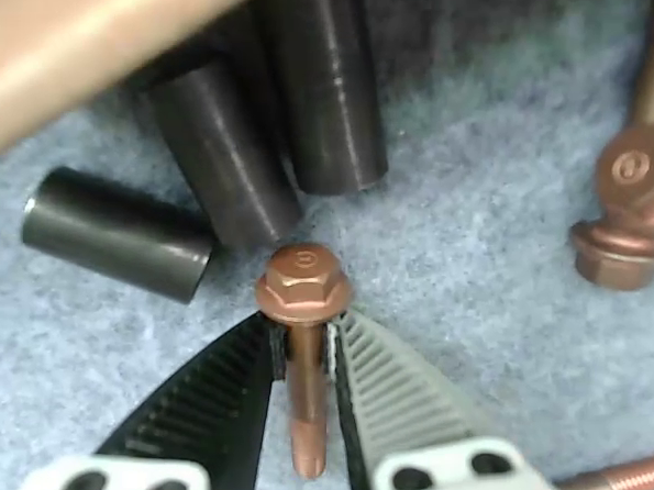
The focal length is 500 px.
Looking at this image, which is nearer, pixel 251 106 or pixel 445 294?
pixel 251 106

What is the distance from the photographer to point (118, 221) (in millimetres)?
94

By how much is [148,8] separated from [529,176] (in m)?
0.086

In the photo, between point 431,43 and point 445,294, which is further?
point 445,294

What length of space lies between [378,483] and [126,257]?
0.202 ft

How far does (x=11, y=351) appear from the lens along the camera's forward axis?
127mm

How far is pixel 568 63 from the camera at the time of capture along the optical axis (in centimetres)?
9.4

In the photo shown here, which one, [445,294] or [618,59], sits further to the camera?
[445,294]

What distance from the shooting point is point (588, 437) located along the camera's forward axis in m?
0.141

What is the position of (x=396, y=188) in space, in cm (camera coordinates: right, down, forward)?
(1.5, -1.2, 10.6)

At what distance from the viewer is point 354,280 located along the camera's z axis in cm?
11.7

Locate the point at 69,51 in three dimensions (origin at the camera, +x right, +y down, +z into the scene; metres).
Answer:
(-0.022, -0.017, 0.042)

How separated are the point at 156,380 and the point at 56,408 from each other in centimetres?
3.1

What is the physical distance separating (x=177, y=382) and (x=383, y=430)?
0.039 metres

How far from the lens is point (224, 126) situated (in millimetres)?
86

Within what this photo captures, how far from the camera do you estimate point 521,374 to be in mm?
130

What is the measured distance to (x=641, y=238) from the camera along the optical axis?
0.314 ft

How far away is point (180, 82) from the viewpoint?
8.3 cm

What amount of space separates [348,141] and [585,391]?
99 millimetres

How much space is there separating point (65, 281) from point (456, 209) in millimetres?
92

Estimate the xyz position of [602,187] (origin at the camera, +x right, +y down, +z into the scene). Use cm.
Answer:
(4.8, -1.0, 8.8)
